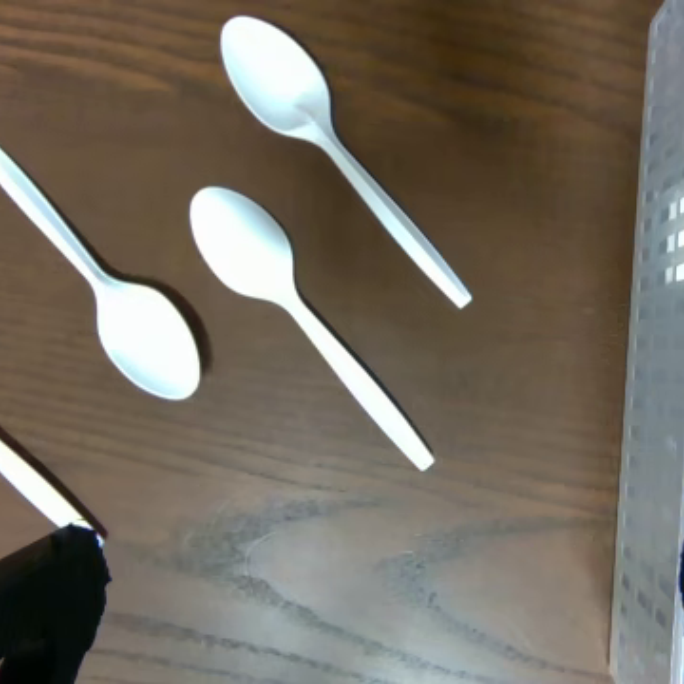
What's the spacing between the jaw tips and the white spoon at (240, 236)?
22.3 cm
